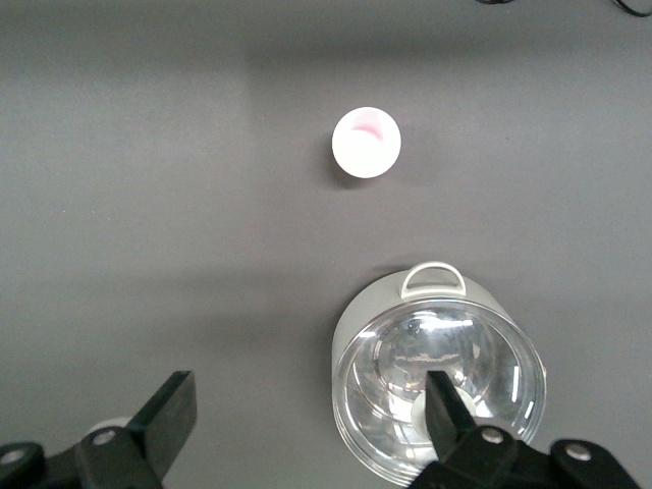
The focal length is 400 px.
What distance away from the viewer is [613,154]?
1.689 feet

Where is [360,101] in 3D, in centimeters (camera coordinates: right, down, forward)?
(4.1, -18.9, 51.4)

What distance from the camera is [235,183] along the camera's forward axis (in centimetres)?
54.0

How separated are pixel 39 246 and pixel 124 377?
232 millimetres

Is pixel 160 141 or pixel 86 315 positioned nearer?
pixel 160 141

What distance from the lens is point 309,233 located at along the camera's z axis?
0.551m

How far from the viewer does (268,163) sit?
533 millimetres

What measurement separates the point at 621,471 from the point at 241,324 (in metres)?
0.532

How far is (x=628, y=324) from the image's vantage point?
56.0 cm

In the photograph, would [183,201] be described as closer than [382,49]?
No

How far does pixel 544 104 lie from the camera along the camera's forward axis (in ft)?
1.660

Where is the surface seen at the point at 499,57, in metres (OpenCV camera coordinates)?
(0.217, -0.240, 0.497)

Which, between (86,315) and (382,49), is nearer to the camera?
(382,49)

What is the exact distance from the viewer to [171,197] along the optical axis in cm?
54.7

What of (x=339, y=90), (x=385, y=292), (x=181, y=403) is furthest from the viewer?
(x=339, y=90)

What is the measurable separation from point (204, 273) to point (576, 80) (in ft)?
1.836

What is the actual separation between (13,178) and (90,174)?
0.365 ft

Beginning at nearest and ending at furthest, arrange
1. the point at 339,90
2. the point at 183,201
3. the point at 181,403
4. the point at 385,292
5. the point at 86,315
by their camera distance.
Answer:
the point at 181,403 < the point at 385,292 < the point at 339,90 < the point at 183,201 < the point at 86,315

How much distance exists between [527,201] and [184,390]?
20.32 inches

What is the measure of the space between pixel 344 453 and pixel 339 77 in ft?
1.831

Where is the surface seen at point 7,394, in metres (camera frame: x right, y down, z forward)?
(-0.507, 0.235, 0.617)

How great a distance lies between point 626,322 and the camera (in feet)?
1.836

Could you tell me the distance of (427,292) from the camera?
0.438m
